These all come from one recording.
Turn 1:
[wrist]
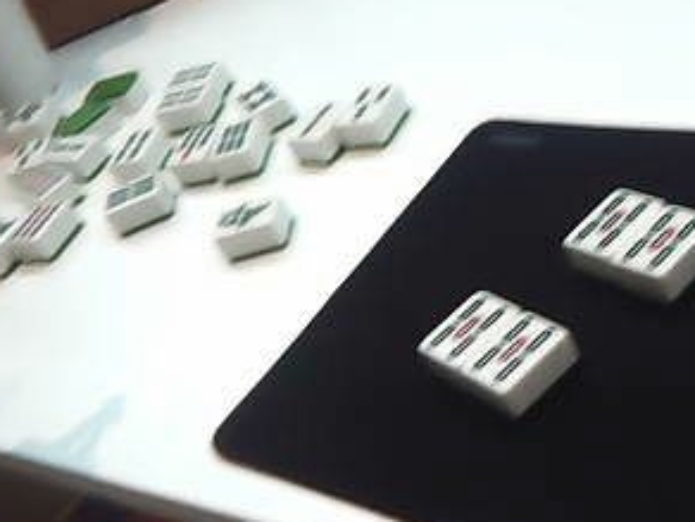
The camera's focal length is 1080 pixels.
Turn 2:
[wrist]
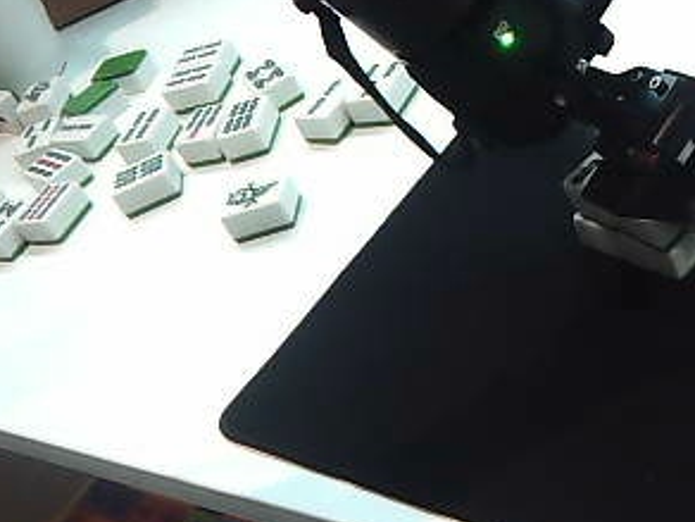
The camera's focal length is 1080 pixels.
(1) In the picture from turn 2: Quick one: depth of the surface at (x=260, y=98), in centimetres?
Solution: 79.6 centimeters
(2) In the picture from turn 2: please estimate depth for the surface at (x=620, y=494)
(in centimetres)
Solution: 42.4 centimeters
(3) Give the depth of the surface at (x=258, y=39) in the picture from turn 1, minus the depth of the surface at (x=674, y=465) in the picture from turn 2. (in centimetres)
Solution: 55.5 centimeters
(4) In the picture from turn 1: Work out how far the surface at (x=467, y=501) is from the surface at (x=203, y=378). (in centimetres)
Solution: 21.3 centimeters
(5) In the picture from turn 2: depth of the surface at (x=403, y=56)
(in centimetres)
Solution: 43.0 centimeters
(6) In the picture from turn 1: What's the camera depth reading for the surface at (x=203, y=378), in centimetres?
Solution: 62.7 centimeters
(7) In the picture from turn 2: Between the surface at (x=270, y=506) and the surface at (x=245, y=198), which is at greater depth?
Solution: the surface at (x=245, y=198)
